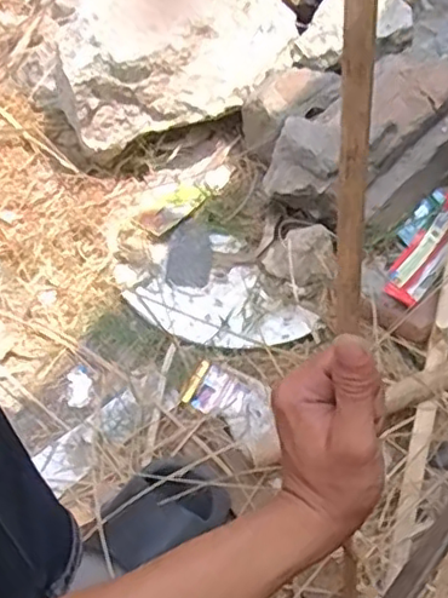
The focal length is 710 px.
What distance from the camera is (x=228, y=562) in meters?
0.39

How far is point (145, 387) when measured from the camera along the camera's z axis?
902 mm

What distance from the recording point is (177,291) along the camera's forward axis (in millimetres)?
975

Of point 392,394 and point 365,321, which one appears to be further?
point 365,321

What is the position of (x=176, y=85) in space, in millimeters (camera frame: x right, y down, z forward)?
(-65, -289, 978)

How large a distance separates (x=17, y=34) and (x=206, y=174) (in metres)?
0.44

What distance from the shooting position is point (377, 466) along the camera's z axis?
0.39 meters

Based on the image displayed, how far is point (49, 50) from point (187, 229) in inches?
16.03

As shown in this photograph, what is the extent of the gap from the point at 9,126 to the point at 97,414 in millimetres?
532

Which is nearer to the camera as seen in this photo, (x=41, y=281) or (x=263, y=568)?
(x=263, y=568)

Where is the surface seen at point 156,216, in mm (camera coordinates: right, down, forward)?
(-98, -121, 1047)

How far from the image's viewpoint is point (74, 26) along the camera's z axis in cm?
94.9

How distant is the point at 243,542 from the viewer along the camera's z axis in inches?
15.32

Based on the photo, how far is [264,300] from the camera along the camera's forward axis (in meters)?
0.94

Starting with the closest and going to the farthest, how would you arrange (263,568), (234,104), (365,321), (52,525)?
(263,568), (52,525), (365,321), (234,104)

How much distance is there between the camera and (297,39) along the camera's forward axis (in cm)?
106.7

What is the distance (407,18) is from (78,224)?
0.55m

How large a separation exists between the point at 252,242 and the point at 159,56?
276 mm

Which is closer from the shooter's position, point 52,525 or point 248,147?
point 52,525

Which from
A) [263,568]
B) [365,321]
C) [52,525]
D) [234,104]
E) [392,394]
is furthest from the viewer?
[234,104]

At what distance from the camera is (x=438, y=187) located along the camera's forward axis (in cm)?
99.6

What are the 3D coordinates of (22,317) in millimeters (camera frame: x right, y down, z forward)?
(-277, 26, 980)

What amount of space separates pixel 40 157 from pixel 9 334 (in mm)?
310
